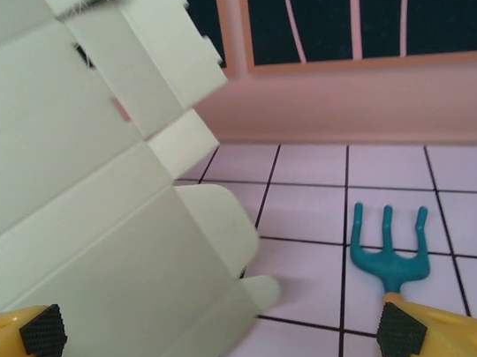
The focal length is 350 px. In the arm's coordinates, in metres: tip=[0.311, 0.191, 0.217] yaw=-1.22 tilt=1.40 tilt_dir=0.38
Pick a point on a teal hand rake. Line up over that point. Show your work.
Teal hand rake: at (389, 253)
Going straight down, the gripper lands: below the picture
Gap right in the picture ≈ 0.136 m
Gap up in the picture ≈ 0.189 m
Picture right, in the arm's axes = (cos(yaw), sin(yaw)) = (cos(-1.22), sin(-1.22)) = (0.344, -0.939)
Picture up, in the arm's axes = (-sin(yaw), cos(yaw)) = (0.939, 0.344)
Move = gap right × picture right + gap up × picture up = 0.136 × (0.344, -0.939) + 0.189 × (0.939, 0.344) = (0.224, -0.063) m
Goal = tip + move = (0.311, 0.191) + (0.224, -0.063) = (0.535, 0.128) m
Distance to move = √(0.224² + (-0.063)²) = 0.233 m
Lined up to begin with (within 0.02 m)? 0.233 ≥ 0.02, so no
